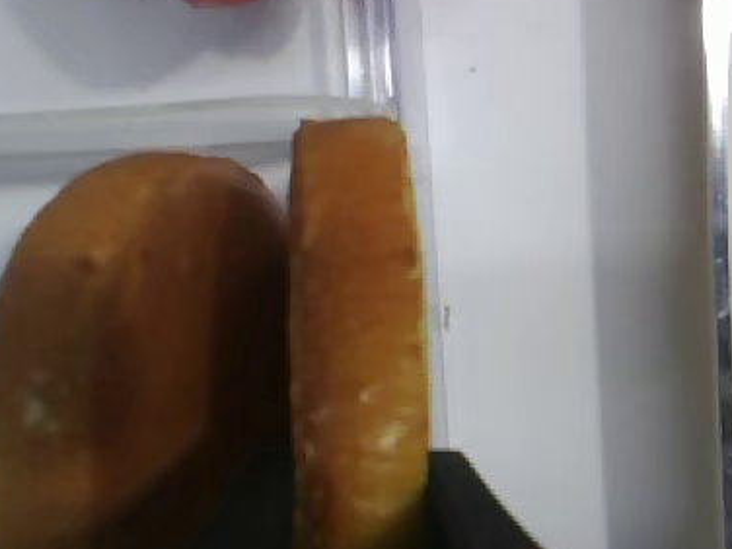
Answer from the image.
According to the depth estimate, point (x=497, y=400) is 21cm from the camera.
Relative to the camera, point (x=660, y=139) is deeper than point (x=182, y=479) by 7cm.
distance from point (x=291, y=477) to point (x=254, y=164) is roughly 11cm
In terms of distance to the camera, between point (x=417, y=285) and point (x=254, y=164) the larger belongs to point (x=254, y=164).
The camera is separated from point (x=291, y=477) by 11cm.
